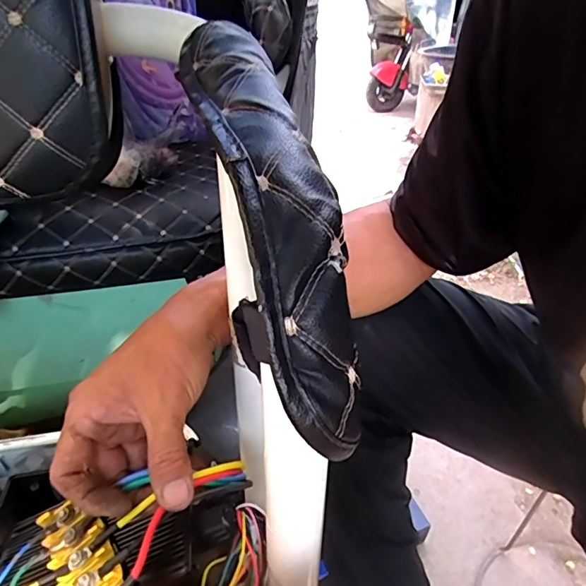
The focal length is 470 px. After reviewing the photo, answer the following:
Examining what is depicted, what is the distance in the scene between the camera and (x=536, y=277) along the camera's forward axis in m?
0.38

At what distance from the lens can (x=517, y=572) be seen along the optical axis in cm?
85.9

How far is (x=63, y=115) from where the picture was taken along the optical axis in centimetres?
28.7

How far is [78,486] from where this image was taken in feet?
0.95

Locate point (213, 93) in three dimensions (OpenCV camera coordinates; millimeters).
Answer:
(-42, -106, 252)

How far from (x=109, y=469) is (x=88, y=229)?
400 mm

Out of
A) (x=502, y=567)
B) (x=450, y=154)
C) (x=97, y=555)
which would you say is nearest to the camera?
(x=97, y=555)

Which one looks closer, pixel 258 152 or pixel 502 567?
pixel 258 152

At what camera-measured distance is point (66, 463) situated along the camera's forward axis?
11.44 inches

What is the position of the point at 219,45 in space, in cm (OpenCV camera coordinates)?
(-4.2, -14.2, 27.2)

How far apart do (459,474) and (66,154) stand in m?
0.99

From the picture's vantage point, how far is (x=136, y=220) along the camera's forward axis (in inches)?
25.57

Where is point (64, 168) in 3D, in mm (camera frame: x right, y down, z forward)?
(-148, -81, 305)

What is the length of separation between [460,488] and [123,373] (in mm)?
901

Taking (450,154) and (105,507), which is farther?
(450,154)

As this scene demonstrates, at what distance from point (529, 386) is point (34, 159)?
458 mm

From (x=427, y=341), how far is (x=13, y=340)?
1.958 ft

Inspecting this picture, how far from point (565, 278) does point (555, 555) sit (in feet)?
2.67

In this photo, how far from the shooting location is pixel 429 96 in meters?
1.89

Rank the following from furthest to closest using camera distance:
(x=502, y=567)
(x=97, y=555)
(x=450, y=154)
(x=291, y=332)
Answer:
1. (x=502, y=567)
2. (x=450, y=154)
3. (x=97, y=555)
4. (x=291, y=332)

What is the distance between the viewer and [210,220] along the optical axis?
67.3 centimetres

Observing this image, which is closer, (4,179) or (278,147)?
(278,147)

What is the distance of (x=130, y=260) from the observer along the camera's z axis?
645 mm
